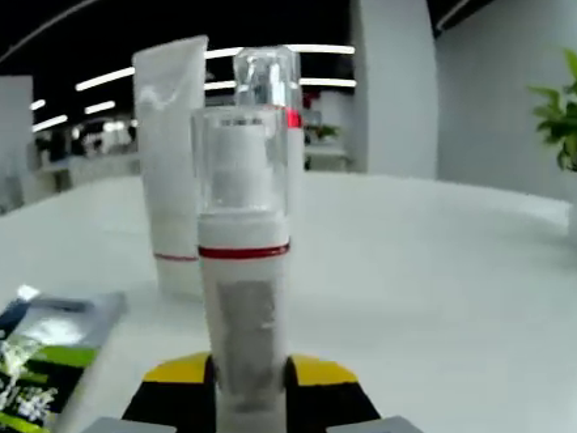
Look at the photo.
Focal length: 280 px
I want to know how far pixel 384,268 is from pixel 342,338. Measure in inches.
Answer: approximately 5.1 inches
Next: pixel 237,196 or pixel 478,136, which is closer to the camera?
Answer: pixel 237,196
How much distance separates the camera from pixel 367,56? Measure in inches.
Answer: approximately 88.1 inches
the camera and pixel 384,268 less than 5 inches apart? (yes/no)
Answer: no
What's the distance from my viewpoint to pixel 373,58? Measure in inches.
Answer: approximately 88.0 inches
How much distance lies between pixel 478,136 and pixel 237,196, point to point? Measure in inches.
Answer: approximately 116.9 inches
Nearer to camera: pixel 216,158, or pixel 342,338?
Answer: pixel 216,158
